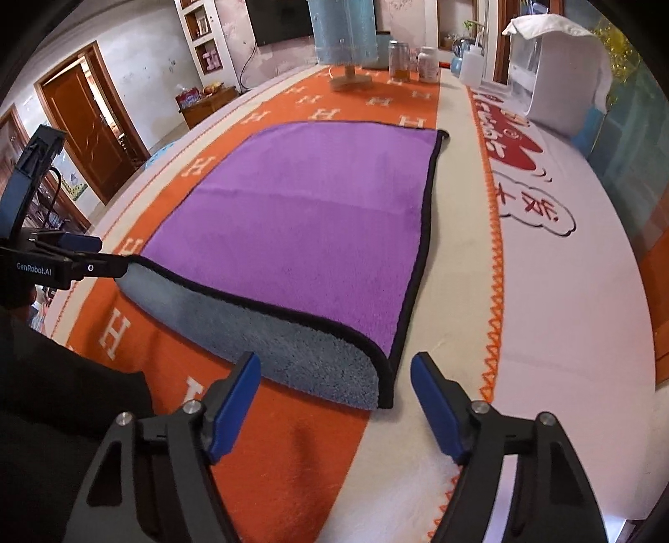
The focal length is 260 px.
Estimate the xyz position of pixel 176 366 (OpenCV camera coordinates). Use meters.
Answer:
(-0.126, 0.062, 0.167)

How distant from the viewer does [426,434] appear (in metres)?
0.127

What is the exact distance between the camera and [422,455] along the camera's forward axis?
4.76 inches

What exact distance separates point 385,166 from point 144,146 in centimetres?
366.4

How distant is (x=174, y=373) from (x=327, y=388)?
12.5 cm

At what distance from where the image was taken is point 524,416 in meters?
0.119

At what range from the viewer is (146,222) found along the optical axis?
275mm

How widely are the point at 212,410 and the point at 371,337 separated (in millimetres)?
109

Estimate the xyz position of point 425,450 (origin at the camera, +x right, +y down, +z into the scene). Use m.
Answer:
(0.053, 0.097, 0.122)

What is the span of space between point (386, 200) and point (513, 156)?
0.240 m

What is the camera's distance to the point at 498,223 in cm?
20.2

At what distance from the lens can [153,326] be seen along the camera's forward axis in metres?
0.188

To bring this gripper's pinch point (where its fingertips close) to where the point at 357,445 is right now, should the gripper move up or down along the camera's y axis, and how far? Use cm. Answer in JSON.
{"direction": "down", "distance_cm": 5.7}

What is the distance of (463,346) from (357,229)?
0.404ft

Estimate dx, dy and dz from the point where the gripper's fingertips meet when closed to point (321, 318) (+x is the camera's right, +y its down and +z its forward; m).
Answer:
(-0.010, -0.018, 0.025)

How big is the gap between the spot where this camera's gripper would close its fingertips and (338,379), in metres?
0.017

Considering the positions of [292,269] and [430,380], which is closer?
[430,380]

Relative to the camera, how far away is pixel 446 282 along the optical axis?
0.177m

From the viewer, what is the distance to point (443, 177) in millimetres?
240

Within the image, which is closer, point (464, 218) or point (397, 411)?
point (397, 411)

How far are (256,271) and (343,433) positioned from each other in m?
0.137

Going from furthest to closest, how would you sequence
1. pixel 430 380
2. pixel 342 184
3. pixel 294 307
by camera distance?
pixel 342 184
pixel 294 307
pixel 430 380

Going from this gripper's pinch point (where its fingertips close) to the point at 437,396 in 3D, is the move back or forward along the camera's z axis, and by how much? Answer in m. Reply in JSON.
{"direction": "back", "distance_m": 0.048}

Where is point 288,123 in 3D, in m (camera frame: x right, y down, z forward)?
(-0.077, -0.269, 0.353)

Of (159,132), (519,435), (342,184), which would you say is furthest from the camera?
(159,132)

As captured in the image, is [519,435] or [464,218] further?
[464,218]

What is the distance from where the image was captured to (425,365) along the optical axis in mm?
100
